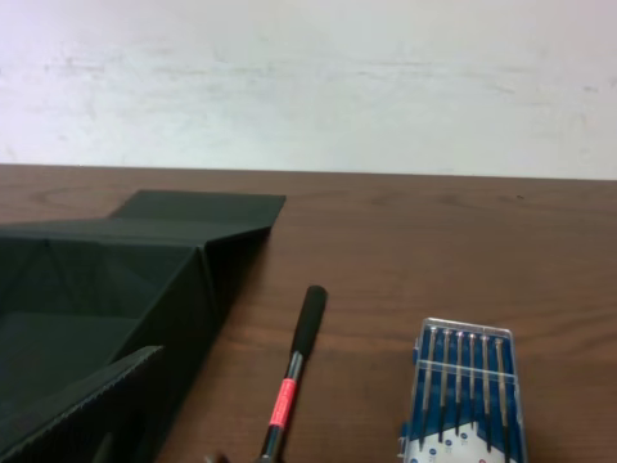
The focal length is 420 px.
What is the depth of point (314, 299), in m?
0.369
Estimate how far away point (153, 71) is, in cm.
56.9
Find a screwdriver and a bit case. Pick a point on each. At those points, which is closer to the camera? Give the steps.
Screwdriver: pixel (498, 341), depth ≈ 32.7 cm
Bit case: pixel (462, 425), depth ≈ 26.8 cm
Comparison: 26.8 < 32.7
Closer: bit case
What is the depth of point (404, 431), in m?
0.266
